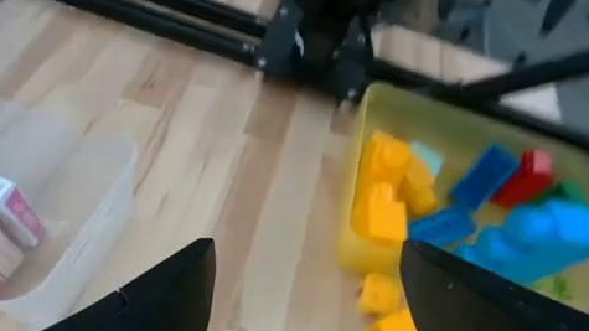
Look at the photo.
camera-to-point at [81, 185] distance ... 34.2 cm
the point at [455, 327] depth value ... 7.9 cm
closer to camera (the point at [96, 227] vs the point at [211, 134]) ... the point at [96, 227]
